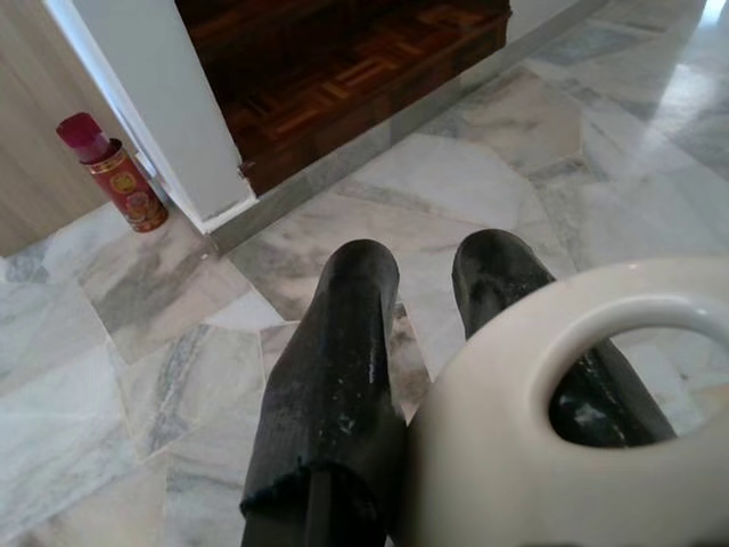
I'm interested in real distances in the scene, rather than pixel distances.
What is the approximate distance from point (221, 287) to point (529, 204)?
0.779m

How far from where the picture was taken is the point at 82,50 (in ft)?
3.342

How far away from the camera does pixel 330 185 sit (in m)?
1.262

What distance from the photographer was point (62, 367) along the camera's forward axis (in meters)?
1.028

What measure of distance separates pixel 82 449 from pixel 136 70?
2.457 feet

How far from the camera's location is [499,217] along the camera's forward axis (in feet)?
3.646

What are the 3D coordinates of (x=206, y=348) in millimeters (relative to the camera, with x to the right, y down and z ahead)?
(-348, 173, 1002)

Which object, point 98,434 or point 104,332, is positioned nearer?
point 98,434

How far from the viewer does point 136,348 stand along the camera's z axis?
3.379 ft

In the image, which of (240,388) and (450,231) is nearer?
(240,388)

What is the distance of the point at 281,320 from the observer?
1017mm

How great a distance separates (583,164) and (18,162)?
4.823 feet

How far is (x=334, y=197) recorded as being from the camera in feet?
4.053

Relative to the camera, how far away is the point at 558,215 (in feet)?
3.572

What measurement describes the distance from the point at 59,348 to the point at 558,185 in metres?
1.272

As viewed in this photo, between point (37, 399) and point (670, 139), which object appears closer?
point (37, 399)

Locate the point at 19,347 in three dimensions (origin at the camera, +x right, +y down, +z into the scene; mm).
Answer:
(-822, 185, 1080)
